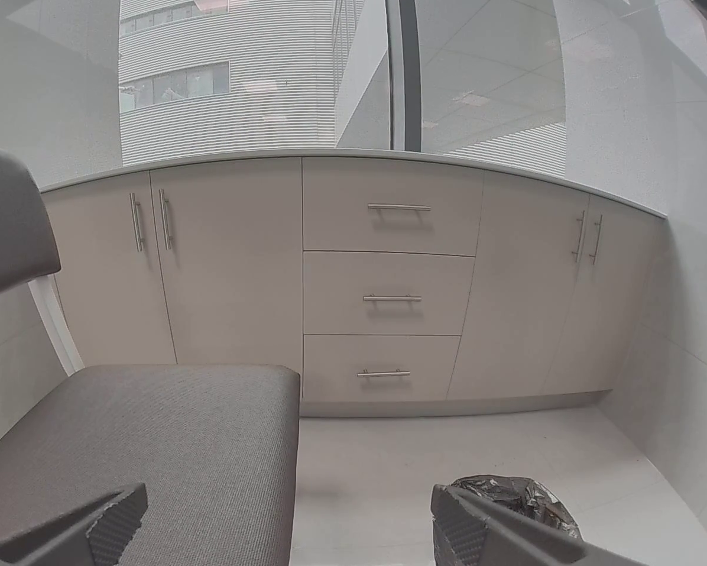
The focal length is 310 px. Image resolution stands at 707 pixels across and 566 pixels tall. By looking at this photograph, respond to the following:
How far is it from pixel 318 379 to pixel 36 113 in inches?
46.66

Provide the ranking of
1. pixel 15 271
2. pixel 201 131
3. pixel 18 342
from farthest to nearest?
pixel 201 131
pixel 18 342
pixel 15 271

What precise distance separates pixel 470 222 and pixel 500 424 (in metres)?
0.696

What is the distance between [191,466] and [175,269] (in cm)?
59.9

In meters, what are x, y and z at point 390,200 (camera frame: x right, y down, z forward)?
(0.090, -0.193, 0.737)

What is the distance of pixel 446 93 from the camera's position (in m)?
1.133

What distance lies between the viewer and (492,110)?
3.851ft

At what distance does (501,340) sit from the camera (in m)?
0.890

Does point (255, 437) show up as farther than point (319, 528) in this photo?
No

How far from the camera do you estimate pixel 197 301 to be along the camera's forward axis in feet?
2.381

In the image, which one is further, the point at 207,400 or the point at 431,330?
the point at 431,330

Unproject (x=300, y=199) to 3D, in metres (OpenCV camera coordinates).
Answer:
(-0.117, -0.195, 0.706)

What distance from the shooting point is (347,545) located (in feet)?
1.700

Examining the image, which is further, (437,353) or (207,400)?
(437,353)

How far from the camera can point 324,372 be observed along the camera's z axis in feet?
2.742

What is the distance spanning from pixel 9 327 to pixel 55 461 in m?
0.655

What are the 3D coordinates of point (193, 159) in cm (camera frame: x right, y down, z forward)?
(-35.3, -30.0, 63.6)

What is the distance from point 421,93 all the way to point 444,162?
587mm

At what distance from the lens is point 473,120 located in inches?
46.26

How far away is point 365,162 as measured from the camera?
705mm

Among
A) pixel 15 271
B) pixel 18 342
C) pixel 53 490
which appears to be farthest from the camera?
pixel 18 342

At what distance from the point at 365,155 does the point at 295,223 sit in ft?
0.737

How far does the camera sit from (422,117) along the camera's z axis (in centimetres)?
114.3
